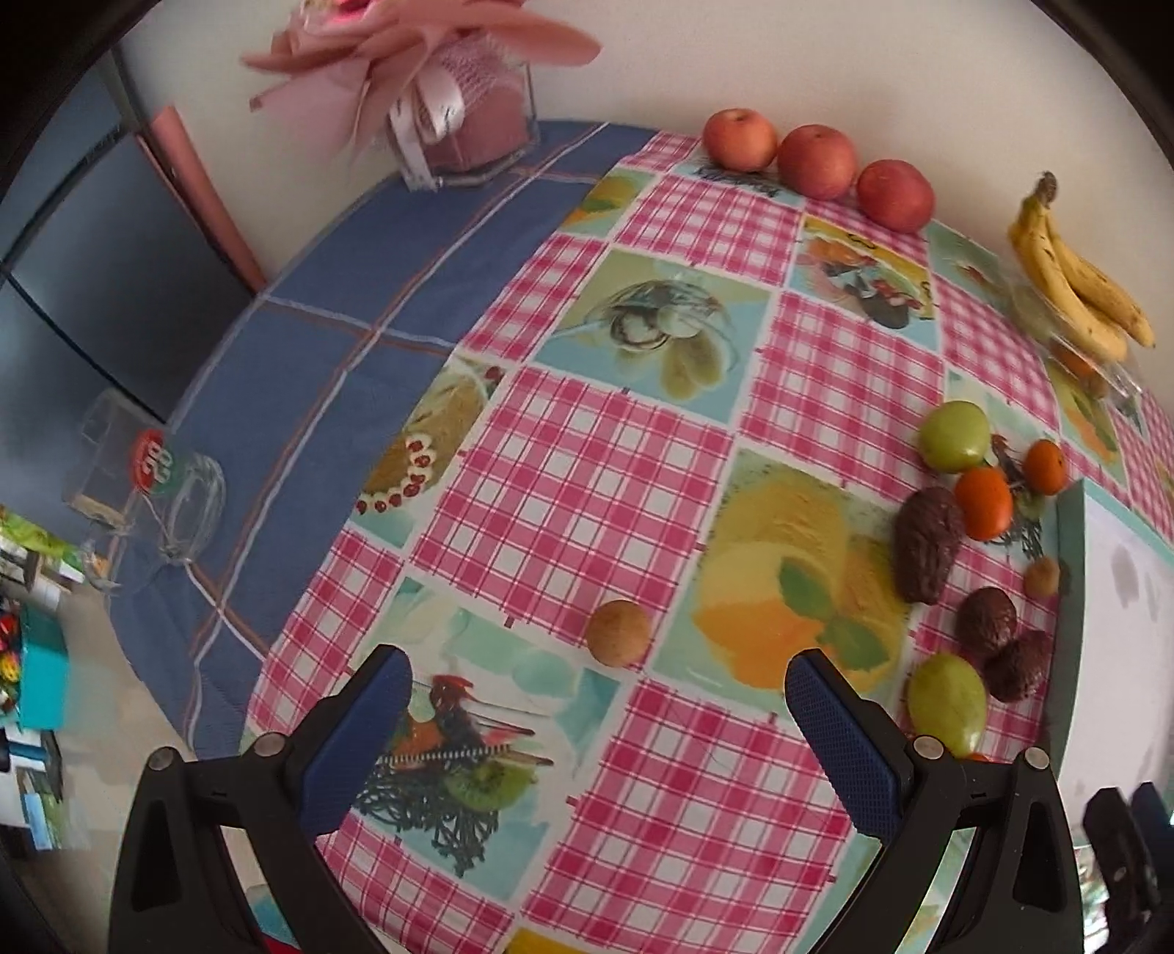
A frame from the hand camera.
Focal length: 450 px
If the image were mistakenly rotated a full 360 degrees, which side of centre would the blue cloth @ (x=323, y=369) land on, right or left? Left.
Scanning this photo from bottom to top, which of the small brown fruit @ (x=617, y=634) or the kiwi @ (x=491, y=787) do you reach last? The small brown fruit.
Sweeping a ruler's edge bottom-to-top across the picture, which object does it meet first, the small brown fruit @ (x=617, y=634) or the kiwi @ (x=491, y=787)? The kiwi.
